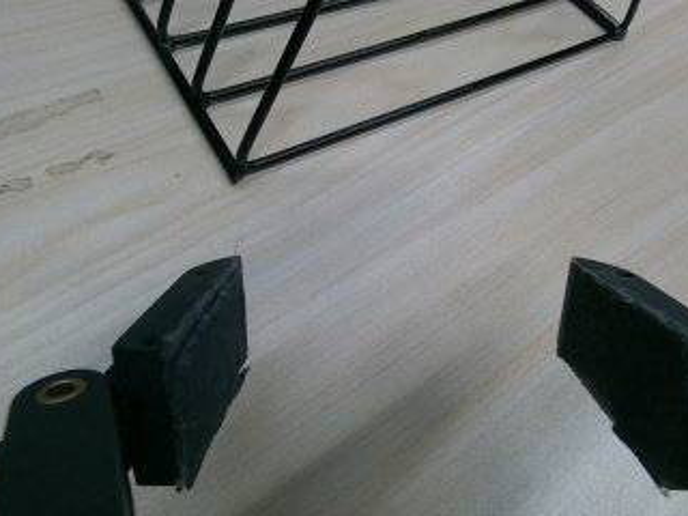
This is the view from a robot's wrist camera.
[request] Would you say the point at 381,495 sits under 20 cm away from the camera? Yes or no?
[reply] Yes.
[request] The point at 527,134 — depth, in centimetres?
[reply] The camera is separated from the point at 527,134 by 17.5 cm.
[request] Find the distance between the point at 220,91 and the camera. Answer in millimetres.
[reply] The distance from the camera to the point at 220,91 is 164 mm.
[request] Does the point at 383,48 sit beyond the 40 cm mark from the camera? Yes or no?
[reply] No.
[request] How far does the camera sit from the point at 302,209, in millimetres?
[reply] The range from the camera to the point at 302,209 is 148 mm.
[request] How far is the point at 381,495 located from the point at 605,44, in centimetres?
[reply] A string stretched from the point at 381,495 to the point at 605,44 would measure 21.4 cm.
